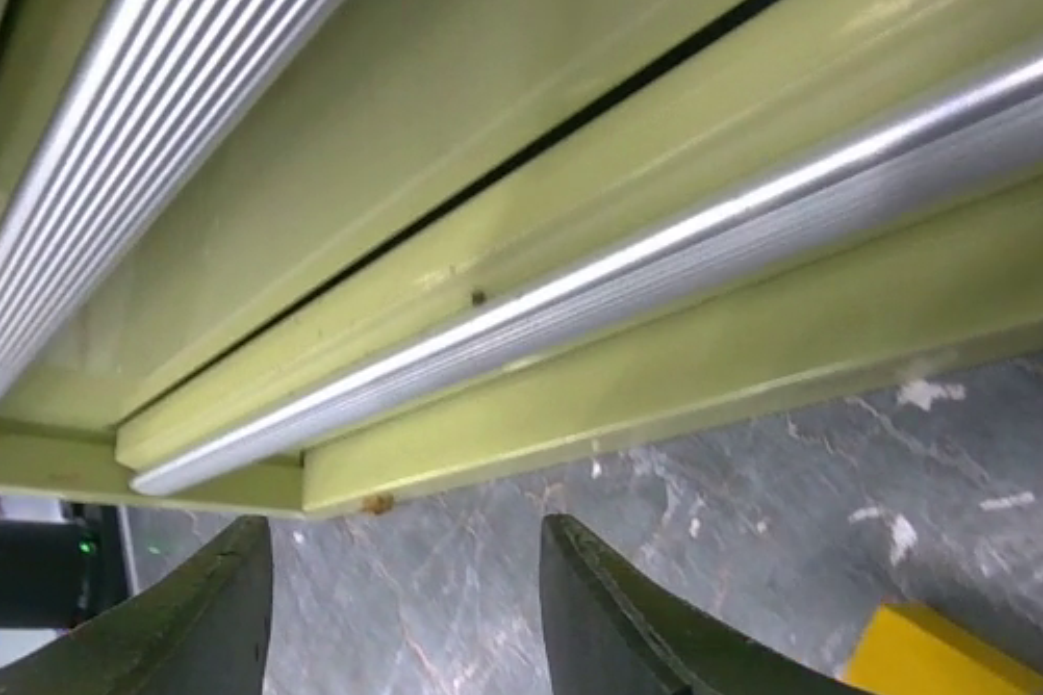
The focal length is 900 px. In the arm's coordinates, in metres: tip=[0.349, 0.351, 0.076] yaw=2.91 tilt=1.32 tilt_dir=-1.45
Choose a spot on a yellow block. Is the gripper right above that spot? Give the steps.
Yellow block: pixel (923, 666)
Spot straight below the gripper: (667, 560)
Gap right in the image ~ 0.055 m
Gap up in the image ~ -0.022 m
Image right, in the arm's axes = (cos(yaw), sin(yaw)) = (cos(2.91), sin(2.91)) = (-0.973, 0.230)
Image up, in the arm's axes = (-sin(yaw), cos(yaw)) = (-0.230, -0.973)
Move = gap right * image right + gap up * image up = 0.055 * (-0.973, 0.230) + (-0.022) * (-0.230, -0.973) = (-0.048, 0.034) m
New position = tip + move = (0.349, 0.351) + (-0.048, 0.034) = (0.301, 0.385) m
Length of the move = sqrt((-0.048)**2 + 0.034**2) = 0.059 m
Lined up (within 0.02 m)? 0.059 >= 0.02, so no
